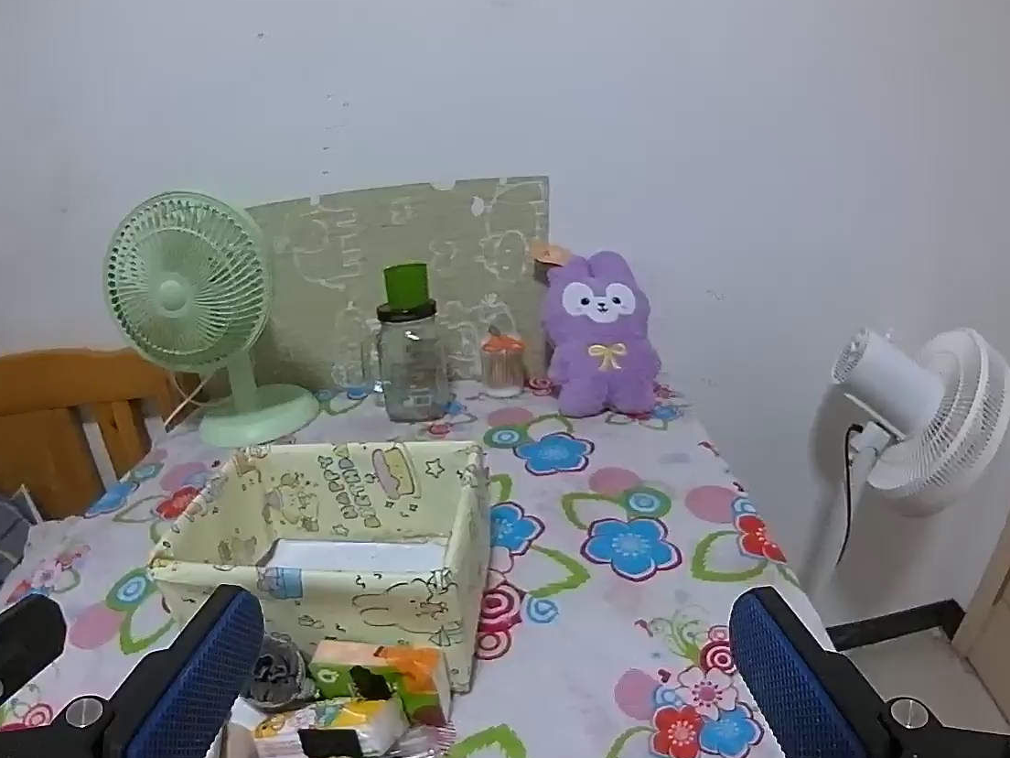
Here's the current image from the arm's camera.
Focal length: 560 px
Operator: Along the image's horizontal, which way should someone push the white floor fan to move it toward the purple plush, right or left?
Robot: Left.
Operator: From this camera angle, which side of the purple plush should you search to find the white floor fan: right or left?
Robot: Right.
